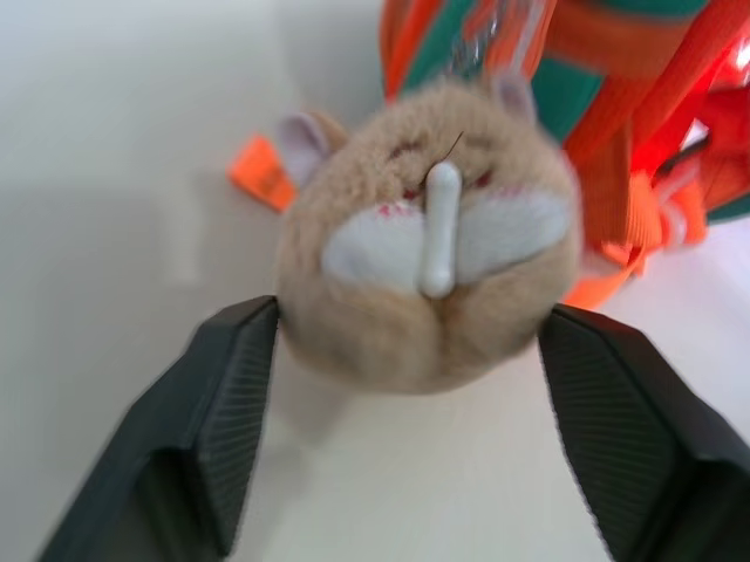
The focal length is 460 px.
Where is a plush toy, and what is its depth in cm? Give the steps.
Pixel: (427, 264)
Edges: (280, 250), (578, 224)
Span in pixels = sqrt((578 - 280)^2 + (250 - 224)^2) = 299 px
Real span: about 6.2 cm
Depth = focal length * real span / span in pixels = 460 * 6.2 / 299 = 9.5 cm
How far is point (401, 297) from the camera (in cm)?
9.0
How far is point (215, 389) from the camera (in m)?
0.065
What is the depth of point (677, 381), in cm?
6.7
